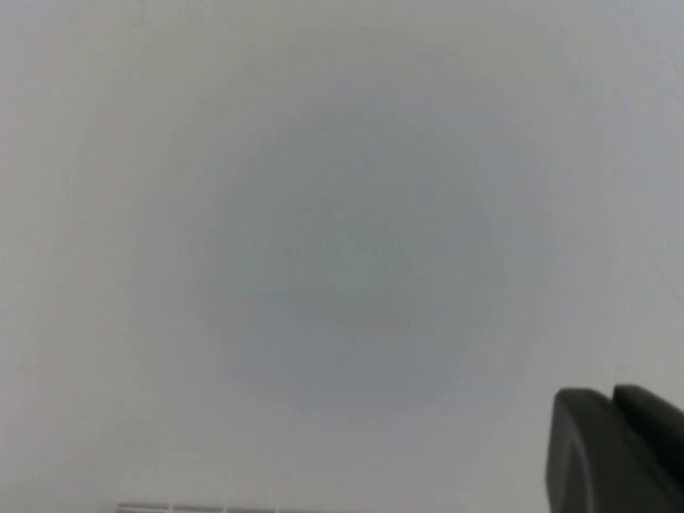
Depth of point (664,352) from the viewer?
Looks like 52 cm.
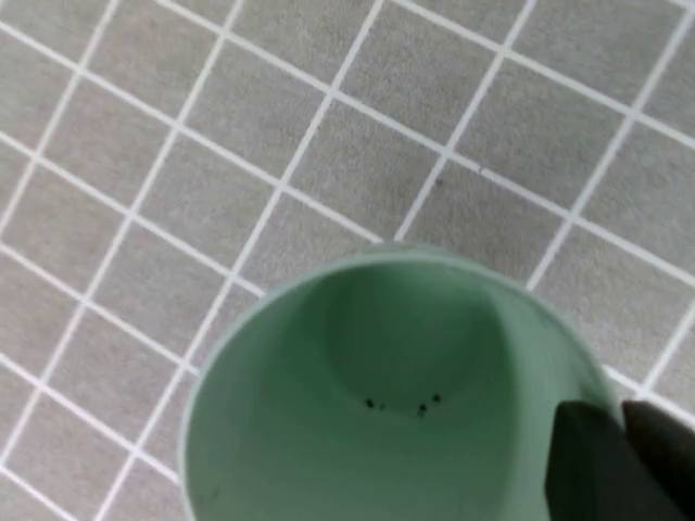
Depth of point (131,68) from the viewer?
Looks like 28 cm.
